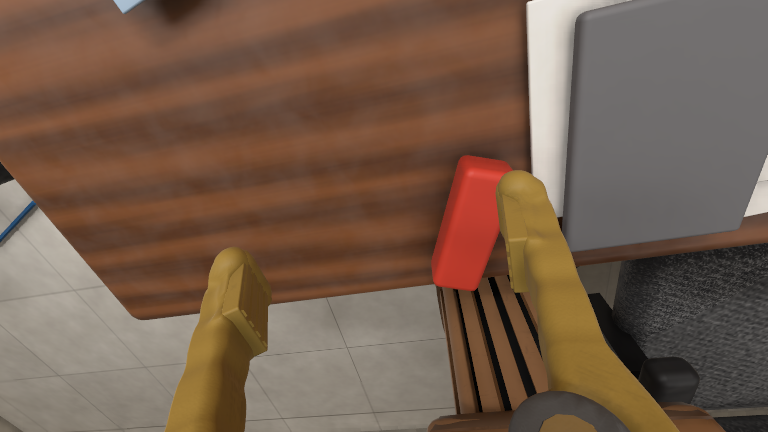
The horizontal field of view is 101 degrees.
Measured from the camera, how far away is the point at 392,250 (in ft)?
1.24

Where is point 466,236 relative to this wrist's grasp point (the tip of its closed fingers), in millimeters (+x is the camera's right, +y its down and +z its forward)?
(83, 11, 174)

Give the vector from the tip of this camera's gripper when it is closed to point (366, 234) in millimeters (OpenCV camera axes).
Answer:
(-17, 12, 233)

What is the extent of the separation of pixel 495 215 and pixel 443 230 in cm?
5.7

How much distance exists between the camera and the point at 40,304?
159.6 centimetres

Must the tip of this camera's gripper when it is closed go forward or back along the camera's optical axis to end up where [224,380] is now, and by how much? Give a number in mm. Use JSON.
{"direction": "back", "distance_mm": 51}

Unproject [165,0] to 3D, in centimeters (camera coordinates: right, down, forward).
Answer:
(-18.0, -17.7, 26.3)

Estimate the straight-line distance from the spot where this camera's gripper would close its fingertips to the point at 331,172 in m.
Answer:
0.21

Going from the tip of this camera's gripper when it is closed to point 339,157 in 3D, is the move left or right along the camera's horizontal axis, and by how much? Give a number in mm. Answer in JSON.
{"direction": "left", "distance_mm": 41}

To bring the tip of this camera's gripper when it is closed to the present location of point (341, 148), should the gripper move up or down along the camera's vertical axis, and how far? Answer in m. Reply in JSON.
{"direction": "up", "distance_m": 0.076}

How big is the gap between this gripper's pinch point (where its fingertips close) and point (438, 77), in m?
0.20

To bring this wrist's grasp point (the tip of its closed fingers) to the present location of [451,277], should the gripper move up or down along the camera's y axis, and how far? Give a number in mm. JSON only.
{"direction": "down", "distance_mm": 55}

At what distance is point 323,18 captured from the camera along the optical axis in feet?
0.86

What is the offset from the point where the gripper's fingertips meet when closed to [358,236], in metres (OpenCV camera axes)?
(-0.026, 0.015, 0.235)

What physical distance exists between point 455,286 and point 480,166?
0.436 feet

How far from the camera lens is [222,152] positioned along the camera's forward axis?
328mm

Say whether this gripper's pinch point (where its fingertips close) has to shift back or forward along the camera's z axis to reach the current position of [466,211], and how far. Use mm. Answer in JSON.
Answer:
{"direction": "forward", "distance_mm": 160}

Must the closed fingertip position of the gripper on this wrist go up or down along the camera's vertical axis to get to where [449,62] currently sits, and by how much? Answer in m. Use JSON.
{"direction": "up", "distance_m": 0.141}

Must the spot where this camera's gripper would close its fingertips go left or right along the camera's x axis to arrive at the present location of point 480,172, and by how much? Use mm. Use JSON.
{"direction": "right", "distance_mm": 88}

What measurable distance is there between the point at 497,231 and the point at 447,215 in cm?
5.0
